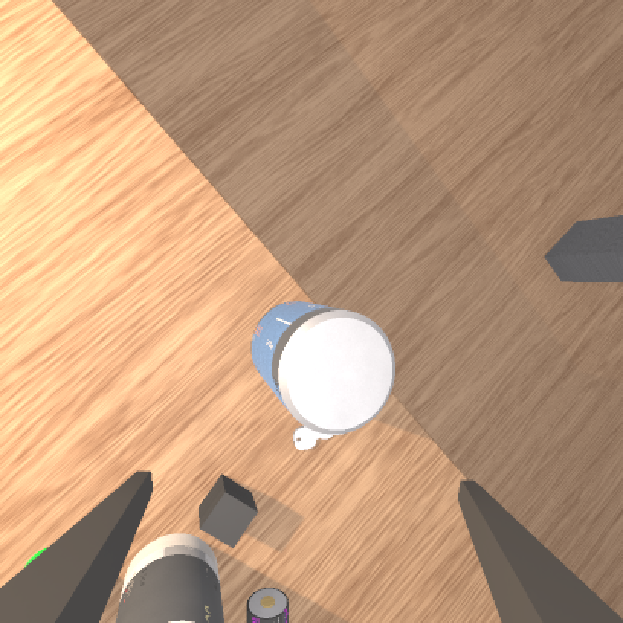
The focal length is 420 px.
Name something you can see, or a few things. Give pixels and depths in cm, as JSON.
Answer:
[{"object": "cube", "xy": [226, 510], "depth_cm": 31.7}, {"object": "key", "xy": [307, 437], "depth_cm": 36.0}, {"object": "can", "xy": [324, 364], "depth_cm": 24.5}]

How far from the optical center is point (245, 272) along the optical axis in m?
0.336

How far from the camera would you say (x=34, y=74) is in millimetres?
282

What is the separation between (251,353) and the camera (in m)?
0.343

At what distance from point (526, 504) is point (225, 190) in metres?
1.460

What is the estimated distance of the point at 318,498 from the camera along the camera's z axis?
371 mm

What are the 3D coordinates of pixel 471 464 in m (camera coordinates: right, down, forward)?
(0.531, 0.504, 1.443)

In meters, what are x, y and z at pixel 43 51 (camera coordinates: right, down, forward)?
(-0.190, -0.185, 0.282)

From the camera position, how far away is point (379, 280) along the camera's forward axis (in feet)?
4.245

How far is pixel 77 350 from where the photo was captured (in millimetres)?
306

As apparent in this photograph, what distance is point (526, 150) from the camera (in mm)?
1418

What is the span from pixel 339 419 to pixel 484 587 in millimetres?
310

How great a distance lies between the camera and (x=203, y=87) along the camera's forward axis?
3.599ft
